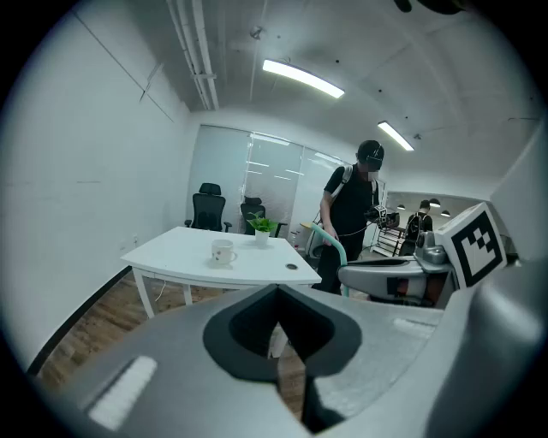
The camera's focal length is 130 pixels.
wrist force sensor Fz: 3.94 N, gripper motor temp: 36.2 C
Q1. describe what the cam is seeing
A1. A fisheye view past a gripper of an office with a white table holding a mug and a plant, office chairs behind it, and a person in black wearing a cap standing nearby.

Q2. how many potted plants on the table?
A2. There is one potted plant on the table.

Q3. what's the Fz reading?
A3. 3.94 N

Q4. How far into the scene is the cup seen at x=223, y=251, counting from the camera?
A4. 1.7 feet

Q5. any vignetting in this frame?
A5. Yes, dark corners from the fisheye lens.

